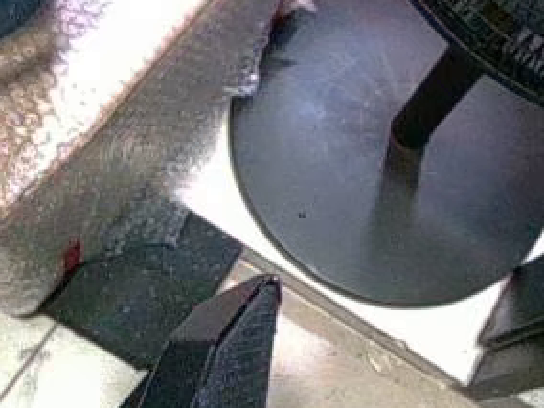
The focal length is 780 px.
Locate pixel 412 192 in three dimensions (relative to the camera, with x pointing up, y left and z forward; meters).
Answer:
(0.012, -0.139, 0.758)

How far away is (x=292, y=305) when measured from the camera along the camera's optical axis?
2.495ft

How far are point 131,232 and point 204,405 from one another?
1.987ft

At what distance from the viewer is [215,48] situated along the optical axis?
588mm

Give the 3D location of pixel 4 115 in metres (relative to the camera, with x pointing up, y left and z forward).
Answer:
(0.051, 0.151, 0.477)

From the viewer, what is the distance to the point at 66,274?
0.657m

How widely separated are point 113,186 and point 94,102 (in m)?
0.100

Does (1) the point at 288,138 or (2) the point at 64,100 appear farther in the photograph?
(1) the point at 288,138

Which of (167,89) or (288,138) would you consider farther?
(288,138)

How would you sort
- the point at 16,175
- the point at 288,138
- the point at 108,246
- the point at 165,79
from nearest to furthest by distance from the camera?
the point at 16,175
the point at 165,79
the point at 108,246
the point at 288,138

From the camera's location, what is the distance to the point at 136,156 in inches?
22.93

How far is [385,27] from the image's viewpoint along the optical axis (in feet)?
2.645

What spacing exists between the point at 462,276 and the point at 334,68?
24.5cm

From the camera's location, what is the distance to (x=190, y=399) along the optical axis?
0.272 feet

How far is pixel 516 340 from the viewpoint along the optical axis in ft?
2.255

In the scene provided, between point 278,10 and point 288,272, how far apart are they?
0.793ft

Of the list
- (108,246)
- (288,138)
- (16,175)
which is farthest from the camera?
(288,138)

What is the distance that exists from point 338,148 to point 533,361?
10.75 inches

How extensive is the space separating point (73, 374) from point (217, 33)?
0.329 m

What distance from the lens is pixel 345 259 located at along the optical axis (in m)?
0.733

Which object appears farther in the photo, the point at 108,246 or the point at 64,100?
the point at 108,246

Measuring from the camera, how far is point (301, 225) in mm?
732

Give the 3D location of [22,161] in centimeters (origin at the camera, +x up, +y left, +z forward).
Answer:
(2.4, 14.0, 47.2)
